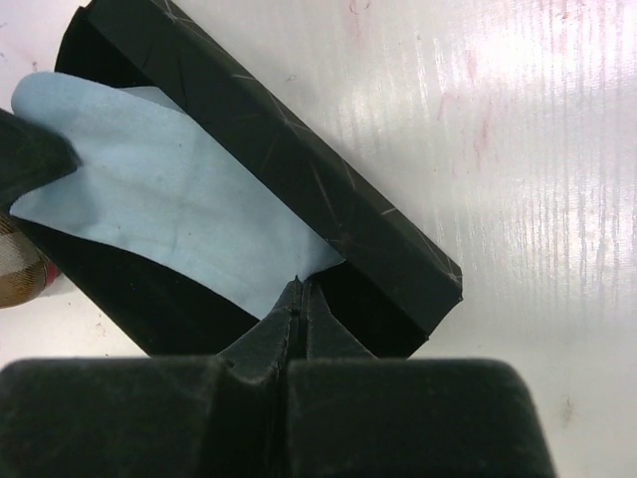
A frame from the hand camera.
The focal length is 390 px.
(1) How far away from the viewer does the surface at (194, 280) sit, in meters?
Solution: About 0.159 m.
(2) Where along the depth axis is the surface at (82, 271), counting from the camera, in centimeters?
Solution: About 15.8 cm.
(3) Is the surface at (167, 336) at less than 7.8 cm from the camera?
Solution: No.
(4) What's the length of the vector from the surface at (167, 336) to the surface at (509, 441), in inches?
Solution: About 6.2 in.
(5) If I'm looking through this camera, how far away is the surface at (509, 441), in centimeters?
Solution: About 3.0 cm.
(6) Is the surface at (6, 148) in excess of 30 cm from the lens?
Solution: No.
